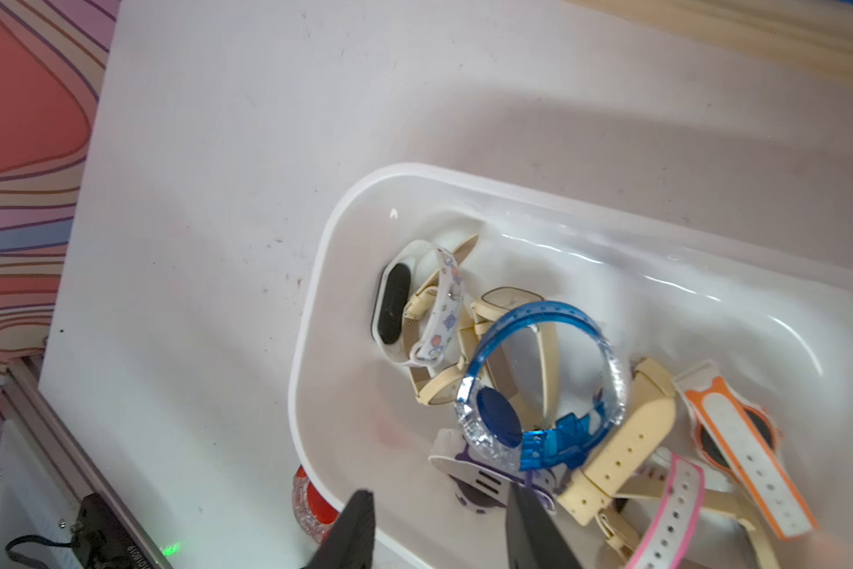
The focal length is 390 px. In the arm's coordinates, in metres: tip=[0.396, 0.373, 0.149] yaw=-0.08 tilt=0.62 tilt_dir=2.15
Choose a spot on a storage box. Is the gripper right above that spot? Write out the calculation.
Storage box: pixel (316, 302)
Spot straight below the gripper: (542, 391)
Offset right in the picture ≈ -0.109 m
Offset up in the picture ≈ 0.043 m
Picture right, in the arm's axes = (cos(yaw), sin(yaw)) = (cos(-0.08), sin(-0.08)) = (0.997, -0.080)
Picture up, in the arm's axes = (-sin(yaw), cos(yaw)) = (0.080, 0.997)
Move = offset right * picture right + offset up * picture up = -0.109 * (0.997, -0.080) + 0.043 * (0.080, 0.997) = (-0.105, 0.052) m
Target = tip + move = (0.396, 0.373) + (-0.105, 0.052) = (0.291, 0.425) m
Distance to move = sqrt((-0.105)^2 + 0.052^2) = 0.117 m
Lined up (within 0.02 m)? 0.117 >= 0.02, so no
